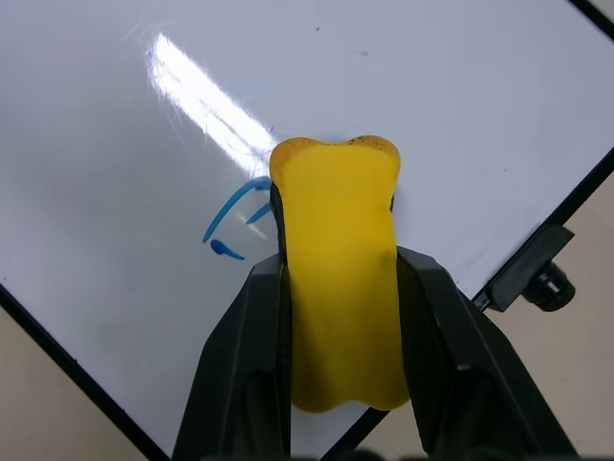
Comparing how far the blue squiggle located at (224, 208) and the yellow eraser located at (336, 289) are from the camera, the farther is the blue squiggle.
